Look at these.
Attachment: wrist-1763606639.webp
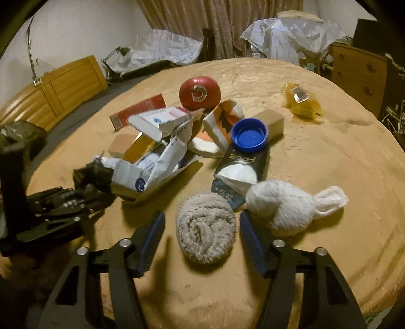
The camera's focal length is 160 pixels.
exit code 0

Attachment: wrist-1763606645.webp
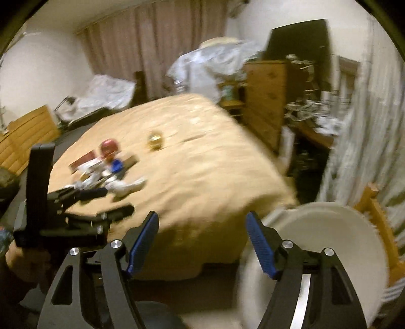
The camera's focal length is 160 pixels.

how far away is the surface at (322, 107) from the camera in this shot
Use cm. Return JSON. {"answer_cm": 76.7}
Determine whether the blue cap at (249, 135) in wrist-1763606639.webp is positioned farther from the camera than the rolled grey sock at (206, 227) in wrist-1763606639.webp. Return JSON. {"answer": true}
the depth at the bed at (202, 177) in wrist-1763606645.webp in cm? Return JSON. {"answer_cm": 33.2}
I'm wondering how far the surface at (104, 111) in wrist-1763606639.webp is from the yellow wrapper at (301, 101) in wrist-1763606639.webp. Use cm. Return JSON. {"answer_cm": 70.0}
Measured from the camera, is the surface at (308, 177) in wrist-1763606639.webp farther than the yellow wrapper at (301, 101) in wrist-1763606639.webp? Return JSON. {"answer": false}
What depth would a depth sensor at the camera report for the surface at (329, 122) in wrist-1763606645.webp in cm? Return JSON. {"answer_cm": 66.9}
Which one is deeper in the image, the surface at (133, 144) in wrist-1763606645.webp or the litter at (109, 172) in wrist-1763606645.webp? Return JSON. {"answer": "surface at (133, 144) in wrist-1763606645.webp"}
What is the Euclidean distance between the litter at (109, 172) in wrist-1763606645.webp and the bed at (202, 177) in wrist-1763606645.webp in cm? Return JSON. {"answer_cm": 27.5}
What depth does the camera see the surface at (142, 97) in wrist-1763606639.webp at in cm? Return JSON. {"answer_cm": 51.3}
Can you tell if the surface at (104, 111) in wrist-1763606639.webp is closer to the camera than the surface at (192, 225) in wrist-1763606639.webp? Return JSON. {"answer": false}
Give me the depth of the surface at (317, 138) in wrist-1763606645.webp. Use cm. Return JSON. {"answer_cm": 64.6}
